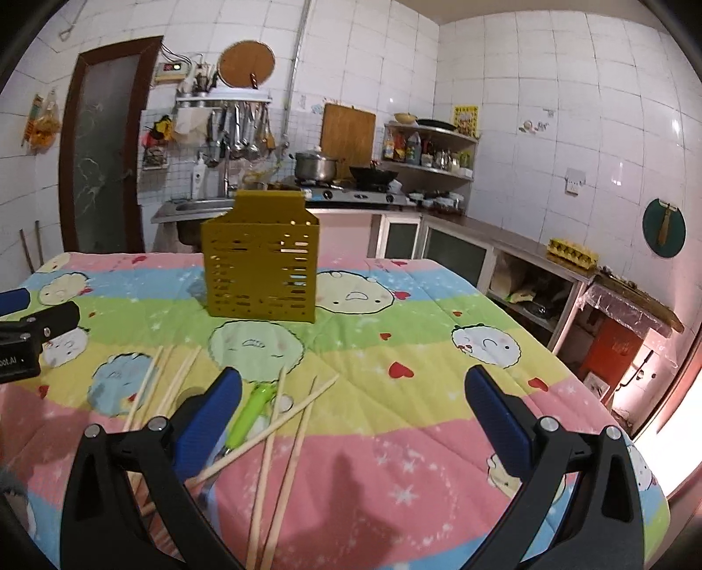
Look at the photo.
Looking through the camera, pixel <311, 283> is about 0.341 m away.
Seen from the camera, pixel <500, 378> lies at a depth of 0.262 m.
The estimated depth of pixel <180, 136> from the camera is 1.080 m.
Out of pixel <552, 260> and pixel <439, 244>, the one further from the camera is pixel <439, 244>.
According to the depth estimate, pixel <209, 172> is 1.355 m from the camera.
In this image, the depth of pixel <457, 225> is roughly 1.436 m.
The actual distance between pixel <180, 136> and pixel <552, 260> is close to 2.024 m.
